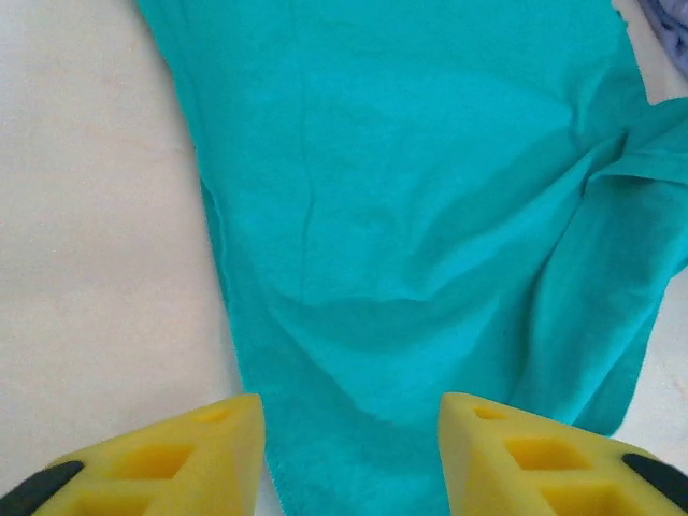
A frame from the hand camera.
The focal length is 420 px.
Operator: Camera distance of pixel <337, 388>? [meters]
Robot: 0.193 meters
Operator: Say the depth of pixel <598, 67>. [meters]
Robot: 0.351 meters
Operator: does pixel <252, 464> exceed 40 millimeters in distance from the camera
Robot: yes
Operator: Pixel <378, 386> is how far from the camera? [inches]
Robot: 7.9 inches
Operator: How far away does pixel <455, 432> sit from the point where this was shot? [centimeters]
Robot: 8.2 centimeters
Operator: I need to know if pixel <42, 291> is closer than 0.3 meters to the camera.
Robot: yes
